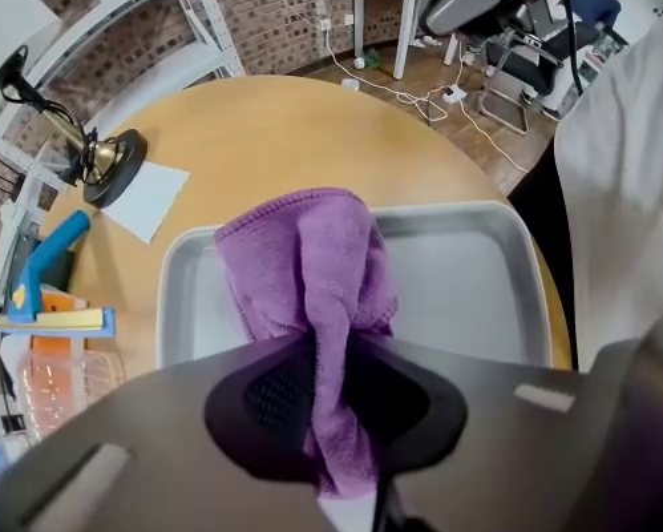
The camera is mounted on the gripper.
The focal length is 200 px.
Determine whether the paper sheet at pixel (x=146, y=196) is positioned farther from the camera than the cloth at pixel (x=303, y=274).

Yes.

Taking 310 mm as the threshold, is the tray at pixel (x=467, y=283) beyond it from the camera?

No.

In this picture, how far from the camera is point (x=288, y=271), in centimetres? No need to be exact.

10 cm.

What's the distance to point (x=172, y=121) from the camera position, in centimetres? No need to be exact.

19 cm.

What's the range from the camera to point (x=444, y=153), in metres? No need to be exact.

0.16 m.

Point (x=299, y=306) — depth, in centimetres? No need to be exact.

10 cm.

